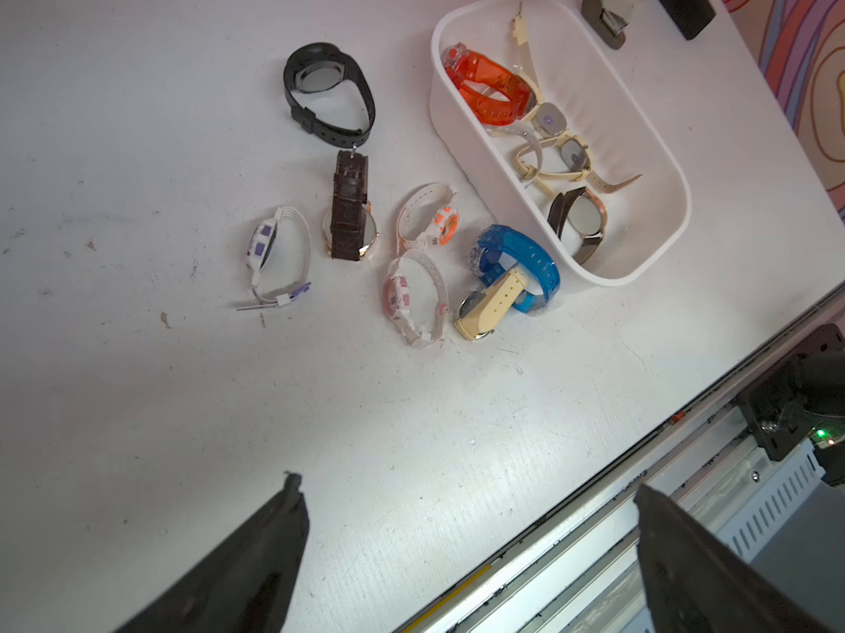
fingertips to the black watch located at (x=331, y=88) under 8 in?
No
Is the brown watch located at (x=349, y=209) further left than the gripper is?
Yes
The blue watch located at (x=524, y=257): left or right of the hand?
Right, as far as I can tell.
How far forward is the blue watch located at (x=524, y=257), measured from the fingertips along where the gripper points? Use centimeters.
Approximately 18.5 cm.
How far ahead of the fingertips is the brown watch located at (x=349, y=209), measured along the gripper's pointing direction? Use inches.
I'd say 6.8 in.
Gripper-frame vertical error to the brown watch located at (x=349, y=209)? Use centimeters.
You'd move 3.9 cm up.
